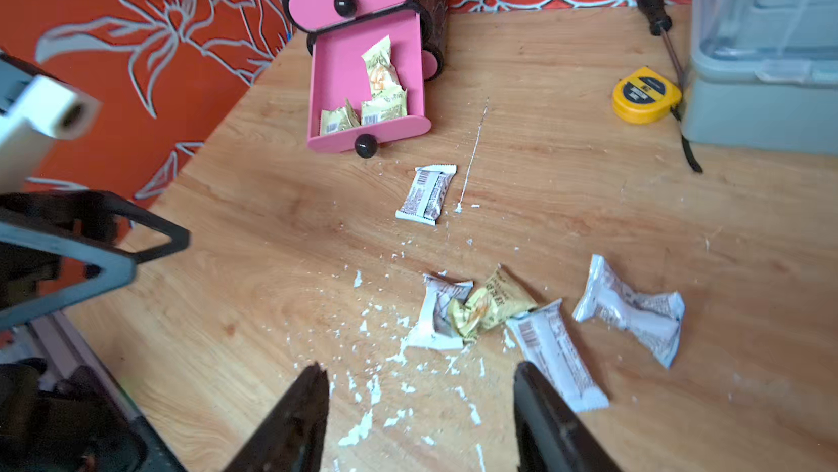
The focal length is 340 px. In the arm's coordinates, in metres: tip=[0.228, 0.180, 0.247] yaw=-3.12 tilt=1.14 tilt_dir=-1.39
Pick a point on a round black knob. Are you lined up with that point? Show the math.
Round black knob: pixel (366, 144)
Spot straight below the gripper: (514, 439)
Offset right in the image ≈ -0.139 m
Offset up in the image ≈ 0.300 m
Image right, in the arm's axes = (cos(yaw), sin(yaw)) = (cos(-3.12), sin(-3.12)) = (-1.000, -0.022)
Image up, in the arm's axes = (-sin(yaw), cos(yaw)) = (0.022, -1.000)
Move = offset right * image right + offset up * image up = -0.139 * (-1.000, -0.022) + 0.300 * (0.022, -1.000) = (0.146, -0.297) m
Target = tip + move = (0.228, 0.180) + (0.146, -0.297) = (0.374, -0.117) m
Length of the move = sqrt(0.146^2 + (-0.297)^2) = 0.331 m
Lined up (within 0.02 m)? 0.331 >= 0.02, so no
